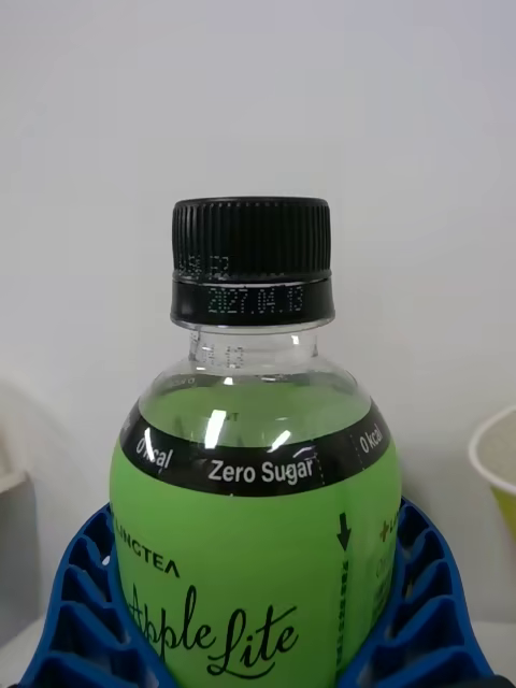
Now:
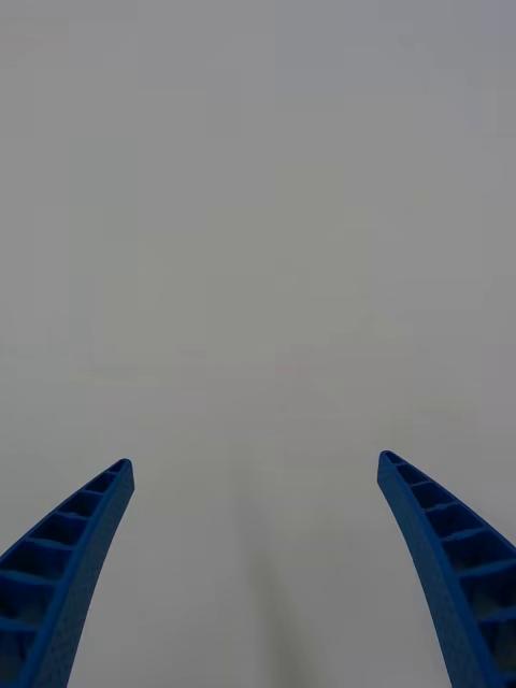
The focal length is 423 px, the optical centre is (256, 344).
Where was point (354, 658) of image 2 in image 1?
out of view
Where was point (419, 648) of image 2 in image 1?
out of view
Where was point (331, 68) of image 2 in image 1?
out of view
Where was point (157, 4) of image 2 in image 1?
out of view
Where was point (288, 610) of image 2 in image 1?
out of view
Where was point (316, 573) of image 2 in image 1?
out of view
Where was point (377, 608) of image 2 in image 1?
out of view
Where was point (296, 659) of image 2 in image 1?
out of view
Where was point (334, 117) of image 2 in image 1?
out of view
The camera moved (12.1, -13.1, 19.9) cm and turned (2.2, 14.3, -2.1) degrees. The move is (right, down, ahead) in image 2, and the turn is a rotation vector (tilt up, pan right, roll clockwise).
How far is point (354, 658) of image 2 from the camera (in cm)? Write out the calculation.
In image 1: out of view, so can't triangulate
Depth by eye ≈ 21.5 cm
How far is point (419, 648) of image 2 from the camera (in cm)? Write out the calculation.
In image 1: out of view, so can't triangulate
Depth by eye ≈ 21.3 cm
